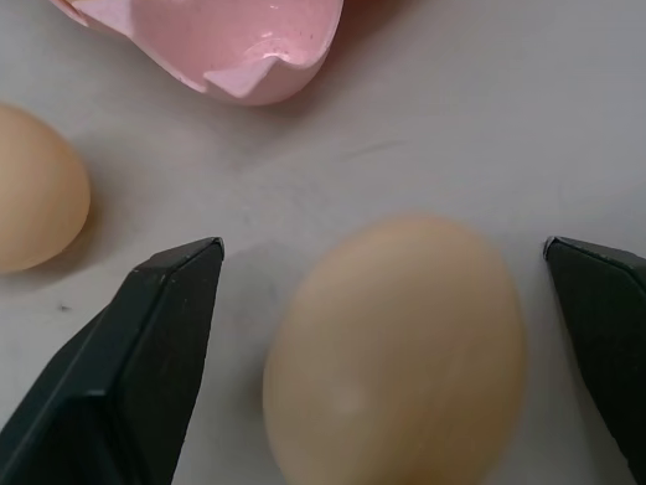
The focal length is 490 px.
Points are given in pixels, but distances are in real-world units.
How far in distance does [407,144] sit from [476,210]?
0.082 ft

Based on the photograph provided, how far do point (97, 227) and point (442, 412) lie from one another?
100mm

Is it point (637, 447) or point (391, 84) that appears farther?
point (391, 84)

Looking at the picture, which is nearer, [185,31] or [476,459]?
[476,459]

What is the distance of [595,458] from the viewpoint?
83mm

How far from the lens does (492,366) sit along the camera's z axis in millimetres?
73

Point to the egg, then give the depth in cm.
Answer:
(396, 360), 6.9 cm

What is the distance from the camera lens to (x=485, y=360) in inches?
2.84

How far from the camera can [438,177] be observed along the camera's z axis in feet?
0.380

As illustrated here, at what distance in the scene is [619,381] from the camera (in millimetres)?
75

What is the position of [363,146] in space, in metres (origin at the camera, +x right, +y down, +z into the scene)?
(0.011, -0.024, 0.124)

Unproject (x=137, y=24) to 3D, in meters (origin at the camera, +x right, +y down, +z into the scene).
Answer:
(-0.044, -0.052, 0.116)

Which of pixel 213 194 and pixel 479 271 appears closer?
pixel 479 271

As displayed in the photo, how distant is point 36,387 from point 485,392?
0.060m

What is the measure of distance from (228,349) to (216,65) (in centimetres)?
7.3

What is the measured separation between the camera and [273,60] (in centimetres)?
10.3

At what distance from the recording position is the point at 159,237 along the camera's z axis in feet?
0.403

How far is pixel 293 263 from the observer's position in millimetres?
113
